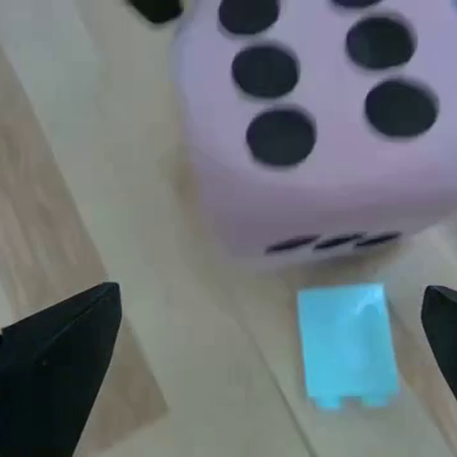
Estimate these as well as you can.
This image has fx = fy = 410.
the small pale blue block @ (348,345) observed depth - 15 cm
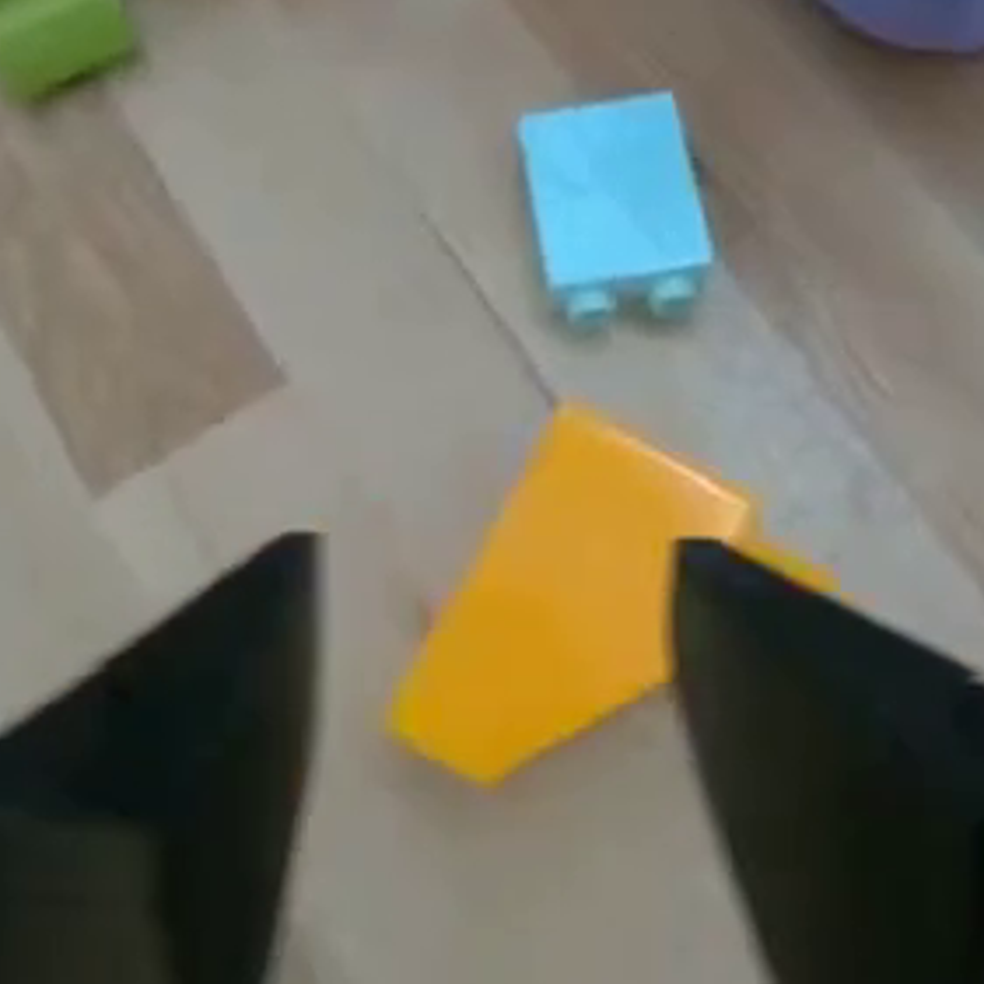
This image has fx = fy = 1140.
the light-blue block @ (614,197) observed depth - 22 cm
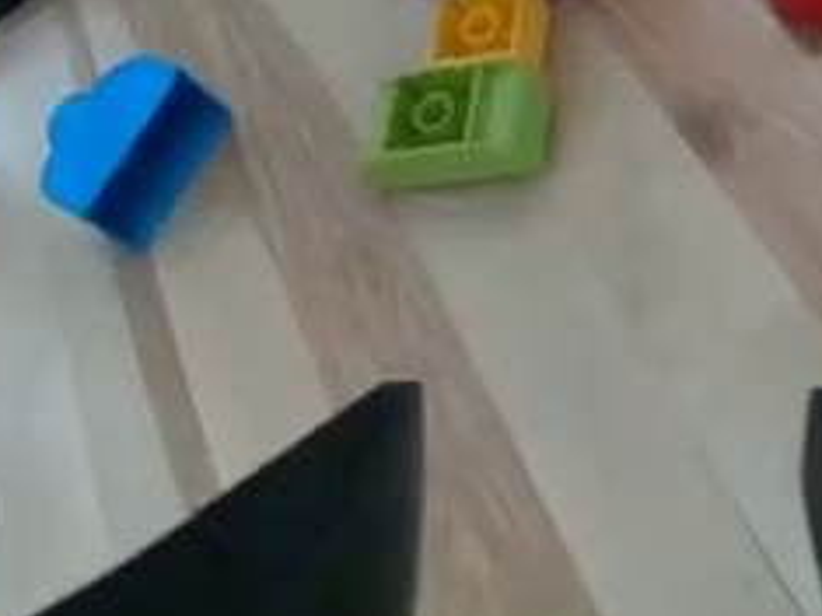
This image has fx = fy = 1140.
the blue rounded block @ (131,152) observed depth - 40 cm
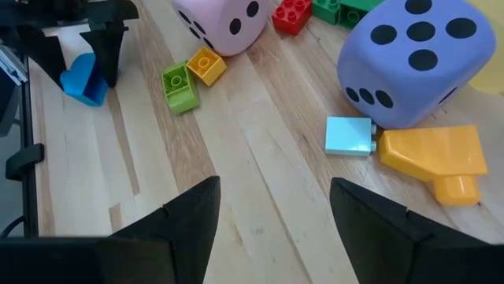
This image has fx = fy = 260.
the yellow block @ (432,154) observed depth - 19 cm
